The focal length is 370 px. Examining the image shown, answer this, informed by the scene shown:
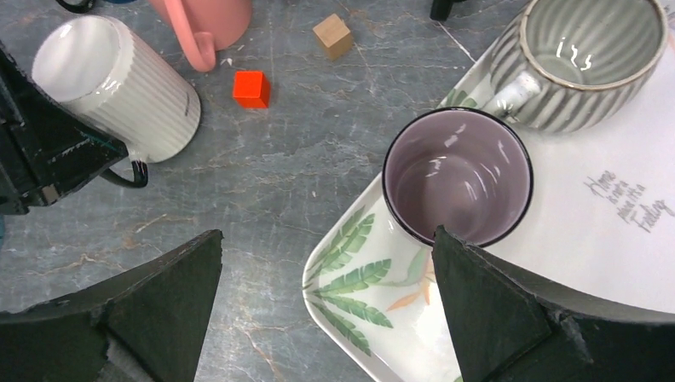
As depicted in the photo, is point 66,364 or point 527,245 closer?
point 66,364

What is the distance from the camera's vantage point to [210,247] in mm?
131

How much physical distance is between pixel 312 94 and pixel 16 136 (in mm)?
220

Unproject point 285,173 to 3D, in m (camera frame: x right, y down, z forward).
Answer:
(-0.047, -0.016, 0.332)

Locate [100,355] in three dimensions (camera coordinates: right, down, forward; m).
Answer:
(-0.046, 0.032, 0.069)

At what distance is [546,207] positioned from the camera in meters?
0.295

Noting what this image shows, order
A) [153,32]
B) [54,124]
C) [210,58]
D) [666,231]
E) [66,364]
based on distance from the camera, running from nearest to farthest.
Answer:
1. [66,364]
2. [54,124]
3. [666,231]
4. [210,58]
5. [153,32]

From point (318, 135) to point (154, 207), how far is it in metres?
0.167

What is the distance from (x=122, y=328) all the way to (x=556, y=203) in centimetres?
31.0

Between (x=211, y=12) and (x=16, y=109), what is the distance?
17.9 cm

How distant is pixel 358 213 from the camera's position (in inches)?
12.11

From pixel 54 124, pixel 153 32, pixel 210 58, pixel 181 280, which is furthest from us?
pixel 153 32

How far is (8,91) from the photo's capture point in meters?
0.194

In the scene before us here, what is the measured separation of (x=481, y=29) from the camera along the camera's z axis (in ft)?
1.105

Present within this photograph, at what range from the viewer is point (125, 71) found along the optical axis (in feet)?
0.863

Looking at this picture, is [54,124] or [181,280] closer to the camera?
[181,280]

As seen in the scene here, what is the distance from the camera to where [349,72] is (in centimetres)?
34.3

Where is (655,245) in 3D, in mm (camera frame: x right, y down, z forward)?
(241, 41, 282)

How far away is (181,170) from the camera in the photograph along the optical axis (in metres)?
0.344

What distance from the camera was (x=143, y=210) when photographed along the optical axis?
0.341m

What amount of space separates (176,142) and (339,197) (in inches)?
6.16

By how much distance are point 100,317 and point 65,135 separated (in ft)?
0.730

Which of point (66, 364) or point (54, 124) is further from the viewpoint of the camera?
point (54, 124)
